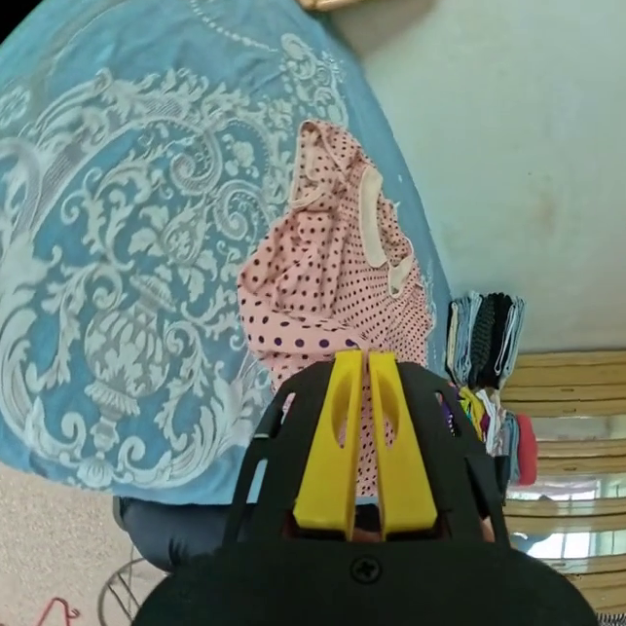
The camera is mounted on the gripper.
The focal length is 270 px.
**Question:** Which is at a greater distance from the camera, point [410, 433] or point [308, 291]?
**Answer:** Between point [410, 433] and point [308, 291], the more distant from the lens is point [308, 291].

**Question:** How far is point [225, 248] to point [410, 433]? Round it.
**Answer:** A string stretched from point [225, 248] to point [410, 433] would measure 9 inches.

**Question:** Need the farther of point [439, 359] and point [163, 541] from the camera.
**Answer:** Comparing point [163, 541] and point [439, 359], the more distant object is point [439, 359].

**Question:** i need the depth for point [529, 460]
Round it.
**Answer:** The distance between the camera and point [529, 460] comes out to 32 inches.

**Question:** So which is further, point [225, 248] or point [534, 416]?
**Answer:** When point [225, 248] and point [534, 416] are compared by camera distance, the farther is point [534, 416].

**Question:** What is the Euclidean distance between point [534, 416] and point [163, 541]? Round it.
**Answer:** The 3D distance between point [534, 416] and point [163, 541] comes to 70 inches.

